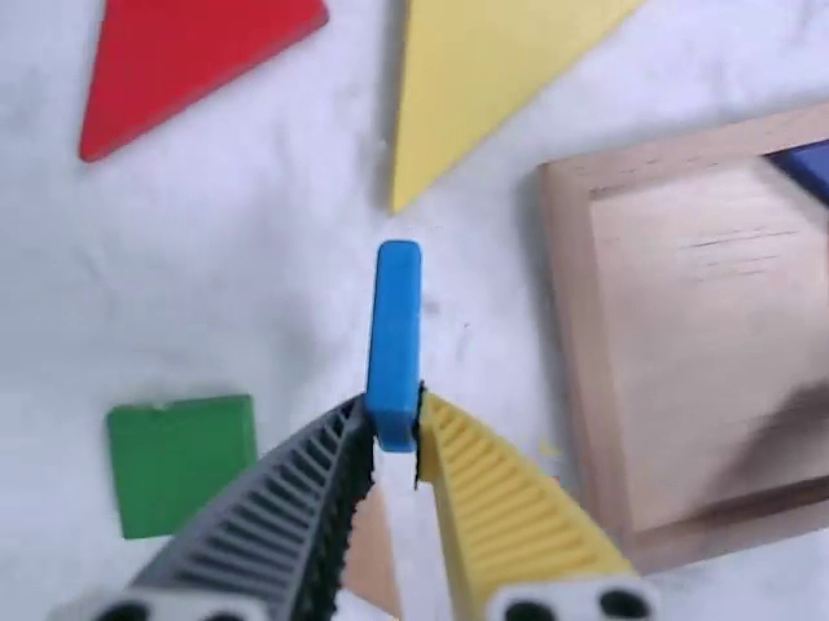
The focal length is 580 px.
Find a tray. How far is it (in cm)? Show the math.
Pixel: (567, 324)
Endpoints: (681, 137), (742, 547)
Apparent span = sqrt((742 - 681)^2 + (547 - 137)^2) = 415 px
Physical span ≈ 11.8 cm
Depth = focal length * physical span / apparent span = 580 * 11.8 / 415 = 16.5 cm
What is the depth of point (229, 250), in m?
0.150
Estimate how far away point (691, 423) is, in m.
0.168
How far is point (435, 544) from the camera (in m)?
0.168
